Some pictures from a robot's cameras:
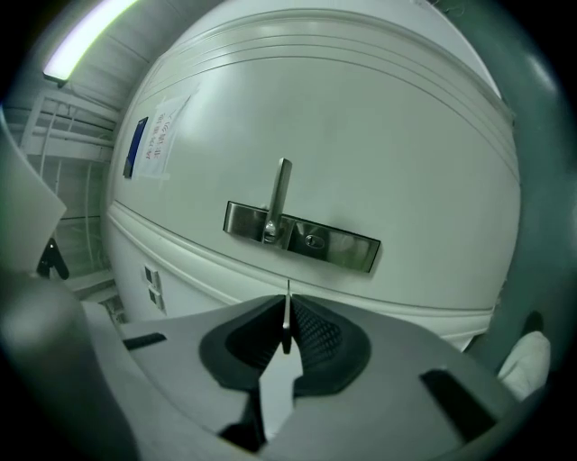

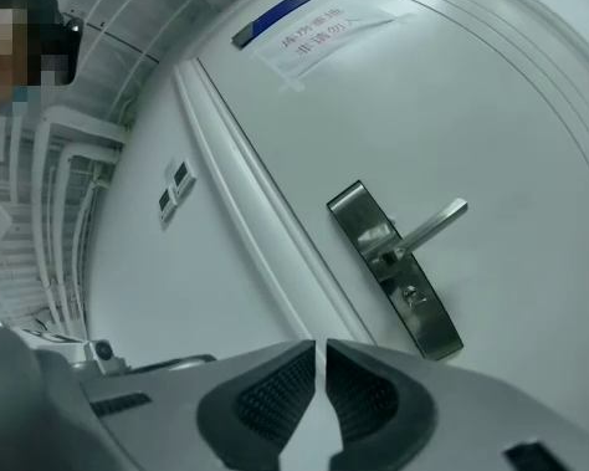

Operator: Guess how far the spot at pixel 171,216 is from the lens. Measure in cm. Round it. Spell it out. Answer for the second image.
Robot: Fifty-three centimetres.
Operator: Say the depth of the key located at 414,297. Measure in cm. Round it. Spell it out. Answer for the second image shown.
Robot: Twenty-four centimetres.
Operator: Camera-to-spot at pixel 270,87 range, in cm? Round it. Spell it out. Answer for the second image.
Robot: Thirty-eight centimetres.
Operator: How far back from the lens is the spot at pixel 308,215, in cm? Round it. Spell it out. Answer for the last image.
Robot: Thirty-three centimetres.
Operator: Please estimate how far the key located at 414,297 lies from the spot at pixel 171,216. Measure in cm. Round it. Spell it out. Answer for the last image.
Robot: Sixty-five centimetres.
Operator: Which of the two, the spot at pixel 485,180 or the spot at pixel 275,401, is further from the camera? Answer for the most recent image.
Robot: The spot at pixel 485,180.
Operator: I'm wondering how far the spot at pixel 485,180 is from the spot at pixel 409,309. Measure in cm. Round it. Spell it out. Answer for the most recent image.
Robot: Twenty-four centimetres.
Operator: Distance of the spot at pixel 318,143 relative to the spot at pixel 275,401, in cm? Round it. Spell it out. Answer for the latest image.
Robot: Thirty-six centimetres.
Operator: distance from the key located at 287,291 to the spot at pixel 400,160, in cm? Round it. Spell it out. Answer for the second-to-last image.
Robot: Thirty-seven centimetres.
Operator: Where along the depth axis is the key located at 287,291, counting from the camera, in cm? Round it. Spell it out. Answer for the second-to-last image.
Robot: Twenty-eight centimetres.
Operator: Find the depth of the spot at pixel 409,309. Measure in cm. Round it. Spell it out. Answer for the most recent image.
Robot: Twenty-four centimetres.
